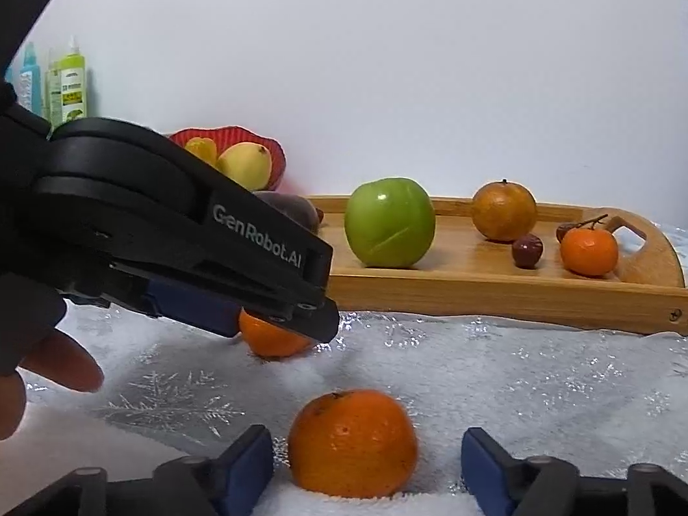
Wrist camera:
Does the tray at [468, 276] or the orange at [352, 443] sit farther from the camera?
Answer:
The tray.
The orange at [352, 443] from the tray at [468, 276], distance, in cm? Roughly is fine.
Answer:
14 cm.
The orange at [352, 443] — how wide is it in reality, in cm? Roughly is fine.
Answer:
4 cm.
Give me the range from the camera to the dark round fruit at [525, 249]. (in cm) Roughly is fine.
Answer:
31 cm.
